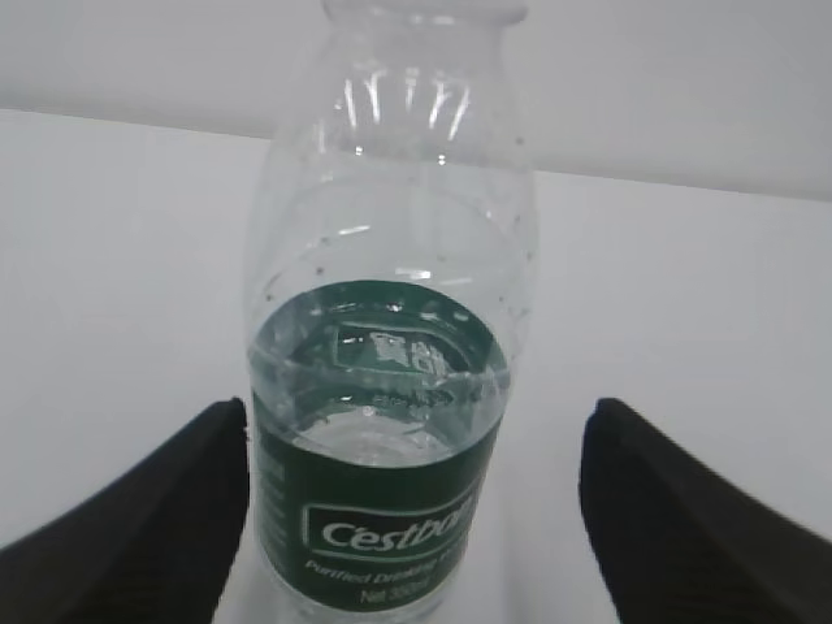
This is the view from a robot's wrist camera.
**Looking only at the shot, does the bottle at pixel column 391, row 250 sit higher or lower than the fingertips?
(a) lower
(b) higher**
(b) higher

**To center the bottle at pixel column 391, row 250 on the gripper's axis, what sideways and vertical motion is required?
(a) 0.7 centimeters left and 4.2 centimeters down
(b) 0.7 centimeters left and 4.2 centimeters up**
(a) 0.7 centimeters left and 4.2 centimeters down

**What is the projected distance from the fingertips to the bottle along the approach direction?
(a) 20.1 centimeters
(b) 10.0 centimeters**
(a) 20.1 centimeters

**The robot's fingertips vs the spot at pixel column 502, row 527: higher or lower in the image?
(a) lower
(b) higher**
(b) higher

